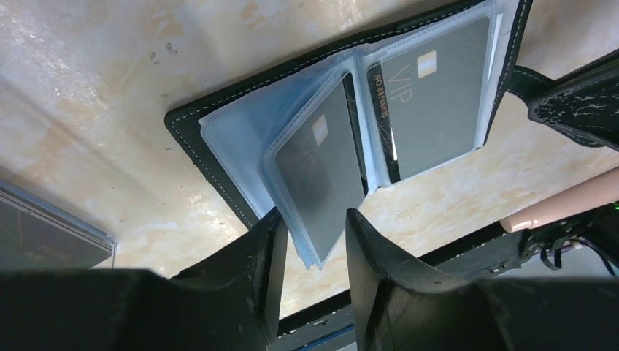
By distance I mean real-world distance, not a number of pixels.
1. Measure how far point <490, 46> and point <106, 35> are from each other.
about 6 inches
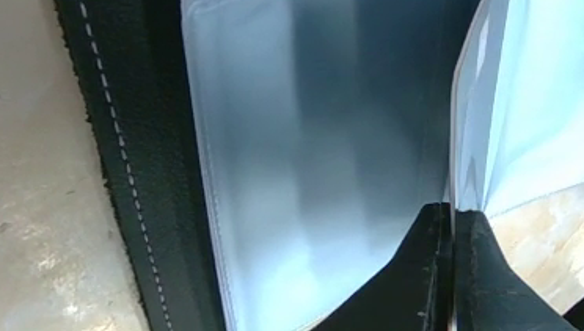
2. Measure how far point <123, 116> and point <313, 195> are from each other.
about 2 inches
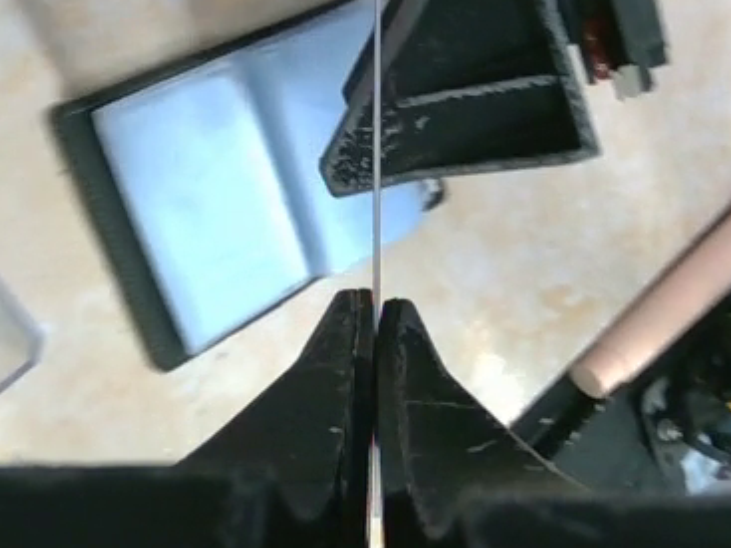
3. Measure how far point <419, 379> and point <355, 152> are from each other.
about 6 inches
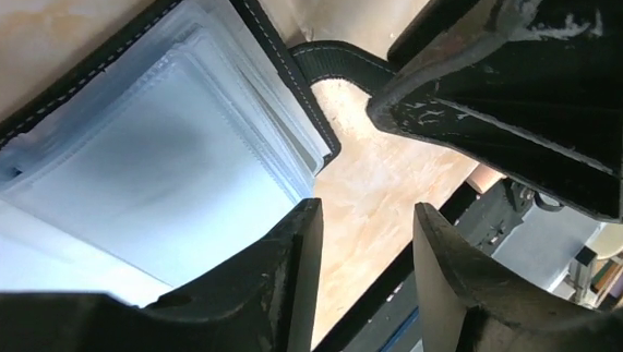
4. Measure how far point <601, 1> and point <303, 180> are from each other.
about 5 inches
